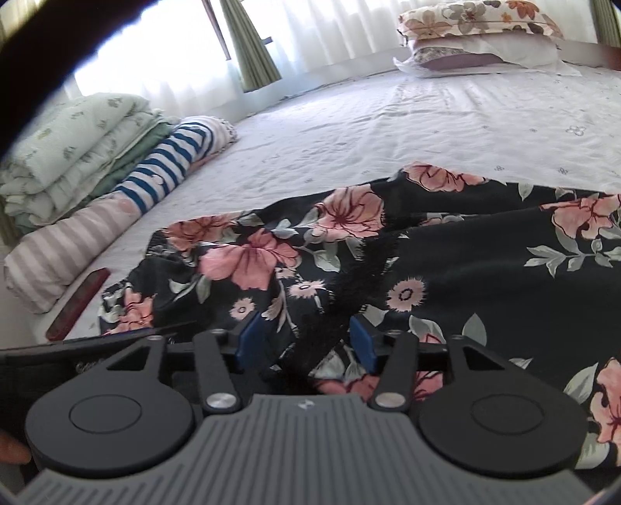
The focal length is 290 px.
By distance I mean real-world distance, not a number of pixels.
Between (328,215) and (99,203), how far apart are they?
58.9 centimetres

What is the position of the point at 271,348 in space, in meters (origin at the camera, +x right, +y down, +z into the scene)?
(-0.024, 0.069, 0.188)

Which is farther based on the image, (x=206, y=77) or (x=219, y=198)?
(x=206, y=77)

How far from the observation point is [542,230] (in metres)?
0.166

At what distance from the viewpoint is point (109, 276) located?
1.391 feet

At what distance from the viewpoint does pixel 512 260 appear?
6.40 inches

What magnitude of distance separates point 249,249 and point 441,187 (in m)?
0.194

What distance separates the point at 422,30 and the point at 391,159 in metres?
0.913

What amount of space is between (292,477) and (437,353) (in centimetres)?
6.2

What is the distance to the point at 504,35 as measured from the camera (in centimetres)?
69.0

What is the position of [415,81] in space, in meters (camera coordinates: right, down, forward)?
(0.426, -0.645, 0.943)

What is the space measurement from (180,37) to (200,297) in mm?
1646

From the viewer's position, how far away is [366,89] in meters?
1.037

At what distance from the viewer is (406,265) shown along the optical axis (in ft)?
0.636

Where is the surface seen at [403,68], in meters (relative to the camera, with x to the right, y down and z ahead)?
(0.409, -0.745, 1.003)

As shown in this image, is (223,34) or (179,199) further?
(223,34)

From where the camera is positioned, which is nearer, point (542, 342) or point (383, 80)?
point (542, 342)

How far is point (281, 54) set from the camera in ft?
4.963

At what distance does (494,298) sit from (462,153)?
0.831 ft

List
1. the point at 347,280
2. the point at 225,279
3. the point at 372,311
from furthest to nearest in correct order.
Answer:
the point at 225,279
the point at 347,280
the point at 372,311

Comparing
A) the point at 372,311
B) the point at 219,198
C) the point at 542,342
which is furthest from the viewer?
the point at 219,198

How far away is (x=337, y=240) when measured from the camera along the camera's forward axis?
24.7 centimetres

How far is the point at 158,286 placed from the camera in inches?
10.92
